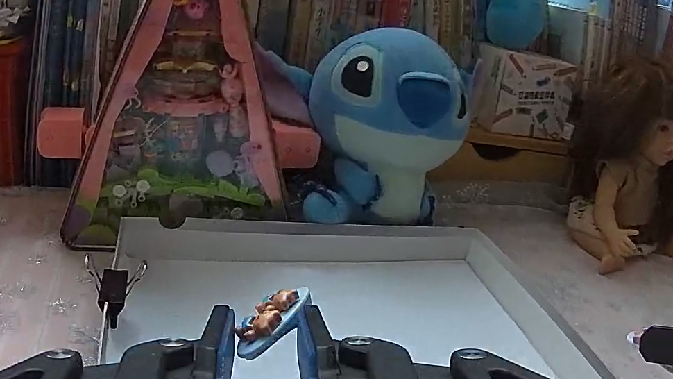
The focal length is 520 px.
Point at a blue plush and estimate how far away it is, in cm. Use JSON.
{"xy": [386, 96], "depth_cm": 38.5}
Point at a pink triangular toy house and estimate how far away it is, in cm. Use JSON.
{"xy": [182, 133], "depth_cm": 37.9}
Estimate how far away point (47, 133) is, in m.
0.376
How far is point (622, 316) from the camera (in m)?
0.381
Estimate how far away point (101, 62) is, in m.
0.424
